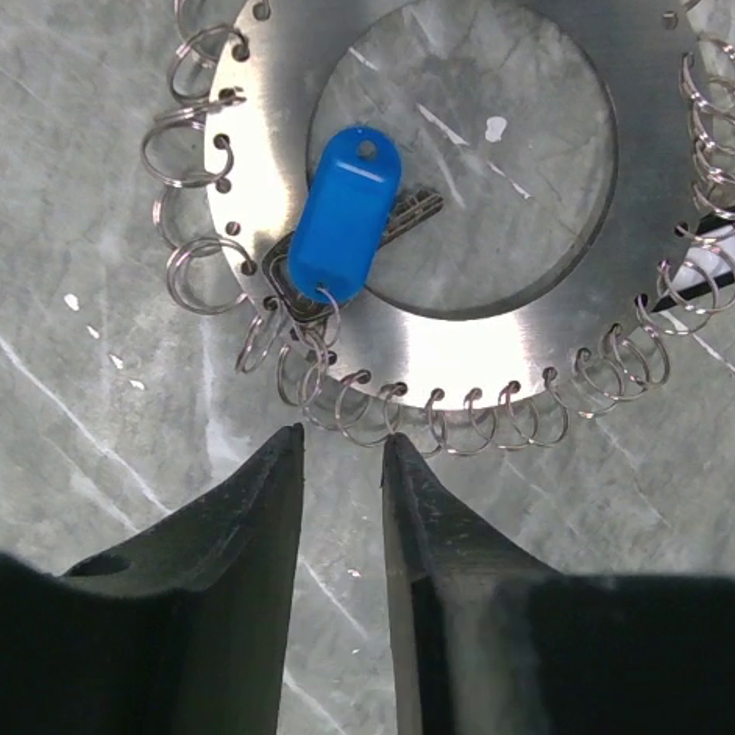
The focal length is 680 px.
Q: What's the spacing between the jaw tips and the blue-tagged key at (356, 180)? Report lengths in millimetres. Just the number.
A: 73
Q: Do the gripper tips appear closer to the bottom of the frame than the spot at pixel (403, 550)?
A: no
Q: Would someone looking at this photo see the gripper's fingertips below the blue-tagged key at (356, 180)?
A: yes
